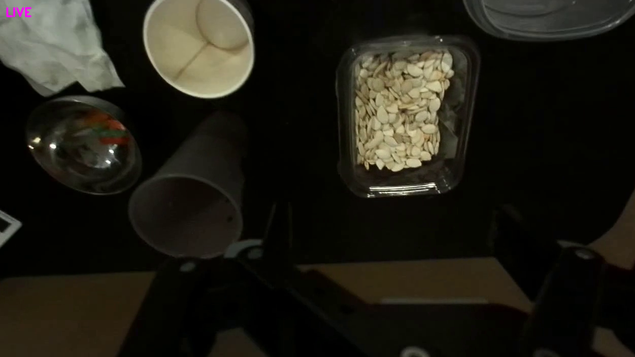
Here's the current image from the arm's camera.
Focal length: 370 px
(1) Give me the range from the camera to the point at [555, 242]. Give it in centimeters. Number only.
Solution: 12.7
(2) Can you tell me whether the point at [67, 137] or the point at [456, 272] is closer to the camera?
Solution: point at [67, 137]
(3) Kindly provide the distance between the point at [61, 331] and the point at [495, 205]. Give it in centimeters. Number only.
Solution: 66.0
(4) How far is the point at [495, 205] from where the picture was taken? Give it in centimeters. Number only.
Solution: 54.1
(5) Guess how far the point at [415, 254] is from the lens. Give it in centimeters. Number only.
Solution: 59.6
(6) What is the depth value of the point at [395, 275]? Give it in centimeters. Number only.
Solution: 59.0
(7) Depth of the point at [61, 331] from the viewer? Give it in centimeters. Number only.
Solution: 54.8
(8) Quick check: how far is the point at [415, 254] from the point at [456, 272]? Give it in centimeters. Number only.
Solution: 6.7
